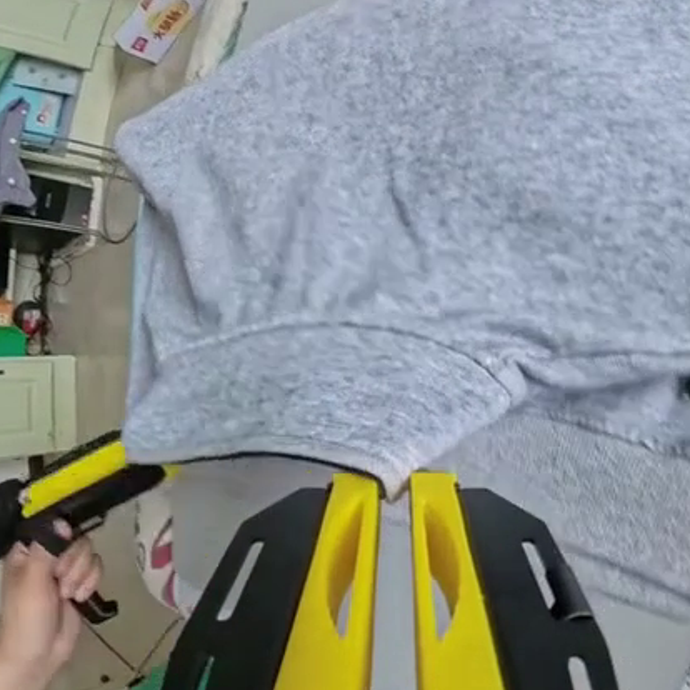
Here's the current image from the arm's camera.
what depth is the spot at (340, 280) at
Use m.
0.249
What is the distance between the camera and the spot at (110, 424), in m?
1.553
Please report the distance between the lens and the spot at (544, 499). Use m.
0.196
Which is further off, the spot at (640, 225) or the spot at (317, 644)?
spot at (640, 225)
